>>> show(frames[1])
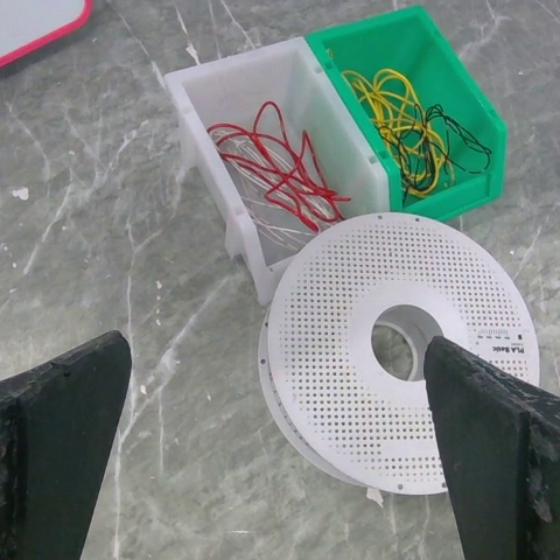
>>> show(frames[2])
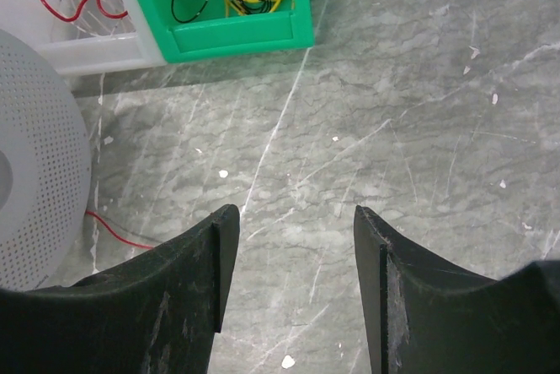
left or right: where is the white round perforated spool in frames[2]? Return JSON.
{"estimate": "left"}
